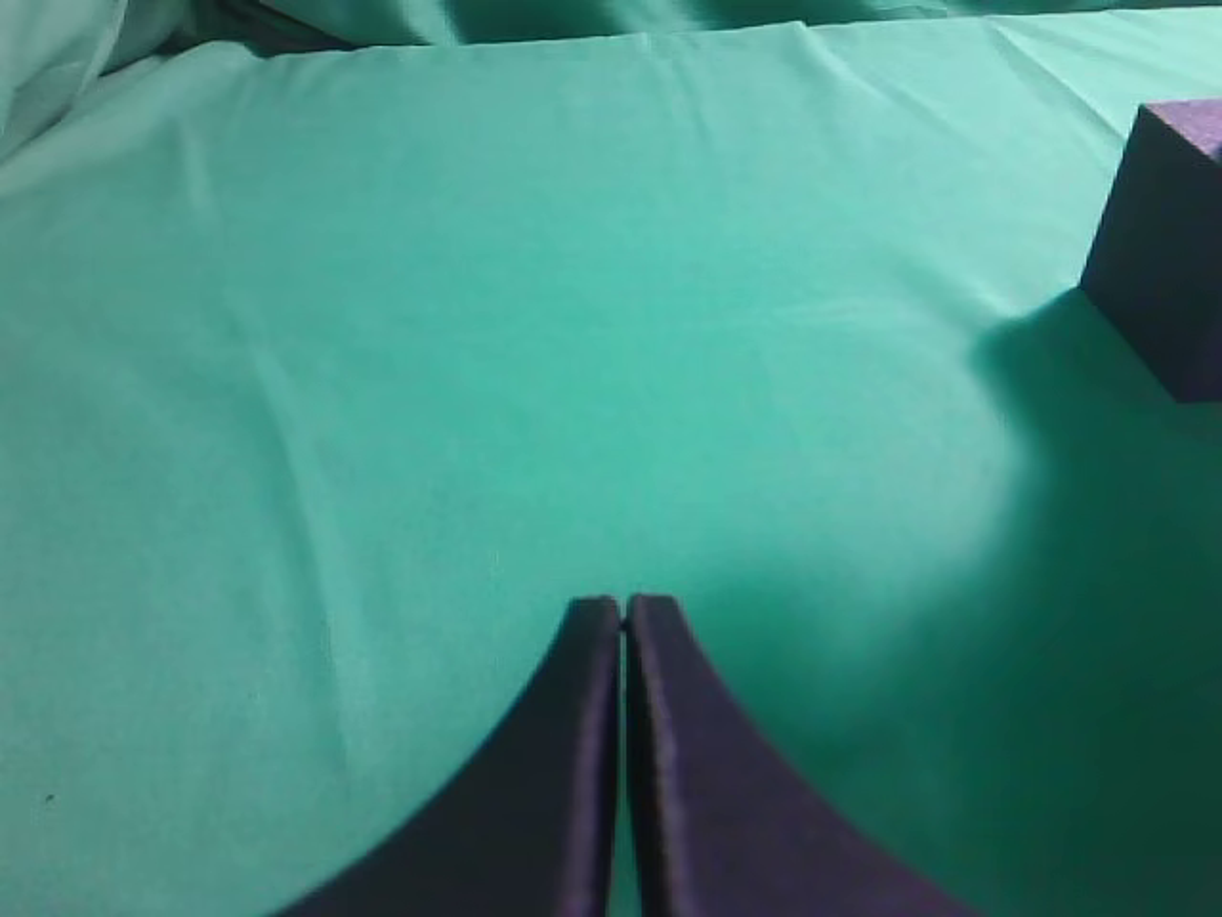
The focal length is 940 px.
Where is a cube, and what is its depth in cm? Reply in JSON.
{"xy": [1165, 251], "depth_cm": 31.8}
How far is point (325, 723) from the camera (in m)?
0.263
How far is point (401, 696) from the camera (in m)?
0.267
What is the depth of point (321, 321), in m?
0.395
